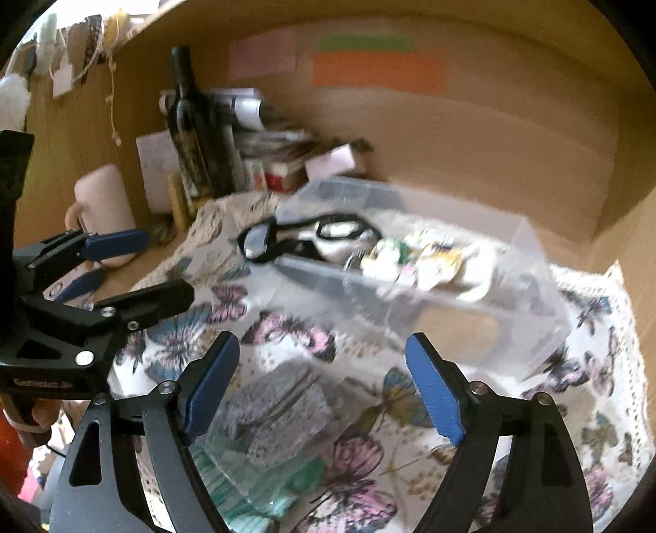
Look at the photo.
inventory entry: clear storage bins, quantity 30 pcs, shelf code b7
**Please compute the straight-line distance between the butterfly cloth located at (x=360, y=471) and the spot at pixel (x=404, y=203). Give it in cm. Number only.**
25.9

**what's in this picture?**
it's a fisheye view of a cluttered surface with a butterfly-patterned cloth, a clear bin of odds and ends, a dark bottle and a pink mug, with black and blue gripper parts in front.

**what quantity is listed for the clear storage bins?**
the entry lists 30 pcs.

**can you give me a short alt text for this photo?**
black gripper jaws with blue pads reach over a butterfly-print cloth holding a clear plastic box and some plastic bags.

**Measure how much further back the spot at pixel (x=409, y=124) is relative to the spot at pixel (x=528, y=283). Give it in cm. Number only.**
13.1

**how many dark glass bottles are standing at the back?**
just one

